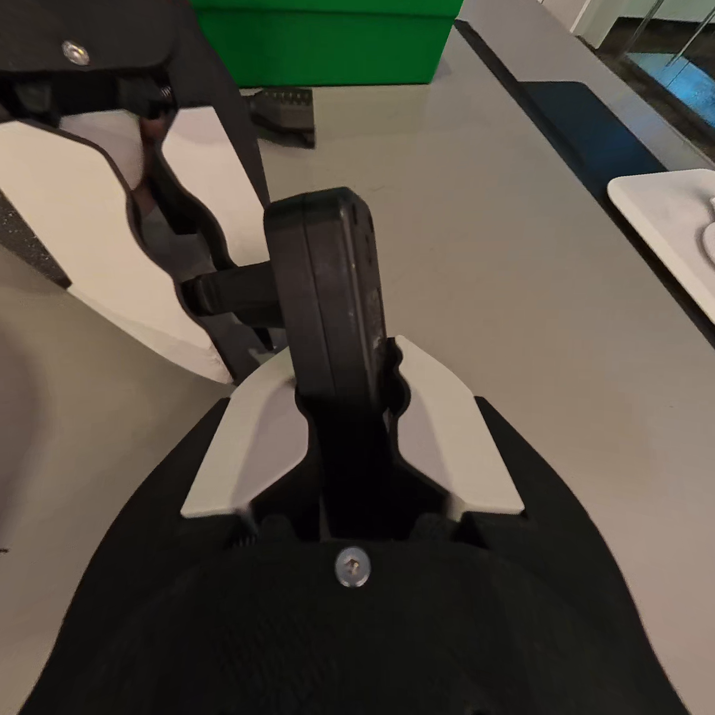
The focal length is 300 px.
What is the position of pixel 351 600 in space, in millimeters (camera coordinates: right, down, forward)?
(-1, 37, 46)

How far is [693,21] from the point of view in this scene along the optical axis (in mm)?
2773

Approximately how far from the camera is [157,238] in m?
0.193

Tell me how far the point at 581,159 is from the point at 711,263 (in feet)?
0.477

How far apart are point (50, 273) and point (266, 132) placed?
9.09 inches

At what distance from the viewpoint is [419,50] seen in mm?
281

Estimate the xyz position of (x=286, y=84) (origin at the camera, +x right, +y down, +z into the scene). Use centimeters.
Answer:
(-6.5, -25.2, 27.6)

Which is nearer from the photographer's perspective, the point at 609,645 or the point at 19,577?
the point at 609,645

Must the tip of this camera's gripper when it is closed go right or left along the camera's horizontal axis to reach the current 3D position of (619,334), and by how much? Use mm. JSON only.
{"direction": "right", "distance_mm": 186}

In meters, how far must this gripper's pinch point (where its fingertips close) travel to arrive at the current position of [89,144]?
0.112

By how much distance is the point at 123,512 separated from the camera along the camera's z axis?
0.205ft

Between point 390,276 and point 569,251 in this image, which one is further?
point 569,251

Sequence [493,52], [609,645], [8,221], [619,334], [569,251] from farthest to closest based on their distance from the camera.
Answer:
[493,52]
[569,251]
[619,334]
[8,221]
[609,645]

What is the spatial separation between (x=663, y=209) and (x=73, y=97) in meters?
0.410

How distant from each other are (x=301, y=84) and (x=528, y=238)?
251mm

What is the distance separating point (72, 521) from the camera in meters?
0.128

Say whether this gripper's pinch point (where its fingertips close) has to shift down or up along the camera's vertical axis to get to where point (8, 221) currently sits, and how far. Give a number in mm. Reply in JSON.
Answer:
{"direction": "up", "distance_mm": 30}

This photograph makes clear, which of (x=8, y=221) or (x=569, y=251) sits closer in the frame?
(x=8, y=221)

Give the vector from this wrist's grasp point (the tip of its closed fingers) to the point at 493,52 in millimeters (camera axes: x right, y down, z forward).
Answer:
(166, -364, 219)

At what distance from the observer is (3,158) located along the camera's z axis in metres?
0.079

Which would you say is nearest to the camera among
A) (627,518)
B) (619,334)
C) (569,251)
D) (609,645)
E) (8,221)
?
(609,645)

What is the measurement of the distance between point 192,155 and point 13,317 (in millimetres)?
145

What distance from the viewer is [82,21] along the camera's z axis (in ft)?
0.277

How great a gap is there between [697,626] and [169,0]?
1.096 feet

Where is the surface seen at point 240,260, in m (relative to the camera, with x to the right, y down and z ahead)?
(-0.046, -0.038, 0.117)

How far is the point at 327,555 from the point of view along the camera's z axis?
0.052m

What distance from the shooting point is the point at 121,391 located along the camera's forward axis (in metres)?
0.152
